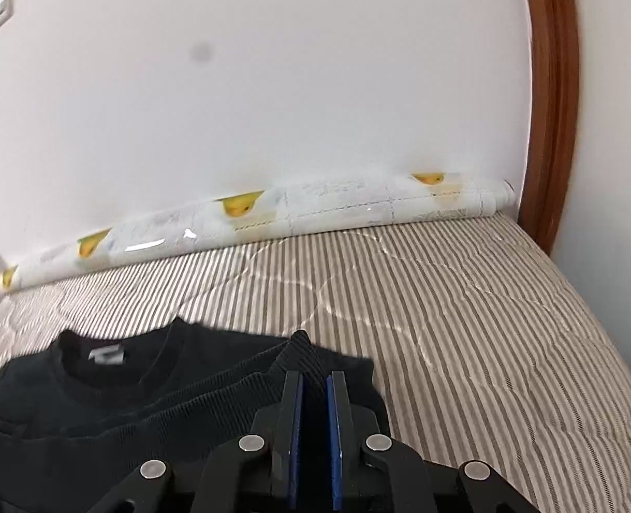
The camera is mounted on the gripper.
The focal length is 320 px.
Find the black sweatshirt. Give the pixel, then the depth in centimeters.
x=117, y=401, 20.2 centimetres

Which of the spot at x=436, y=415 and the spot at x=453, y=87 is at the greater distance from the camera?
spot at x=453, y=87

